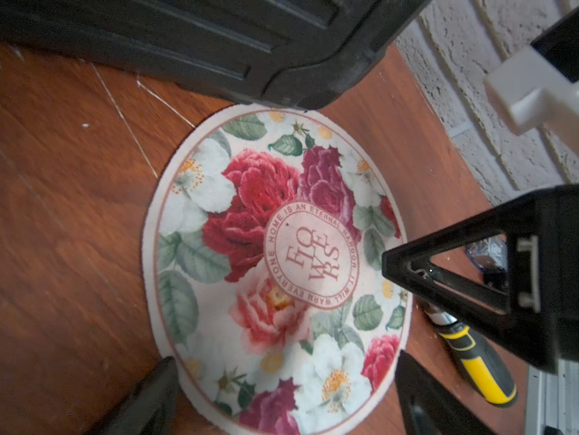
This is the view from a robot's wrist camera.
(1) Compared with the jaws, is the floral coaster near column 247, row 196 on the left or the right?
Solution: To line up with the floral coaster near column 247, row 196, the gripper must shift left.
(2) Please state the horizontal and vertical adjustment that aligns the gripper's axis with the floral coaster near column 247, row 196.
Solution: The alignment correction needed for the floral coaster near column 247, row 196 in the gripper's frame is 0.9in to the left and 1.6in up.
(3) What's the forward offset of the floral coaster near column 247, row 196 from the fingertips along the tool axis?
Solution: Along where the gripper points, the separation between its tips and the floral coaster near column 247, row 196 is 2.4in.
